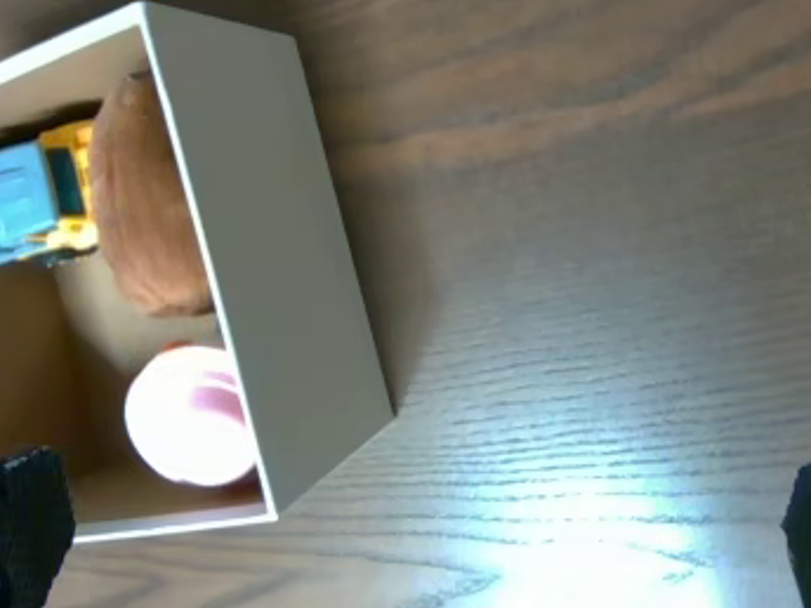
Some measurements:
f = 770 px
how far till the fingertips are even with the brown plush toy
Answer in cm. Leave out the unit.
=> 19.4
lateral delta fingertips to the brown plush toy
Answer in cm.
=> 10.6 to the left
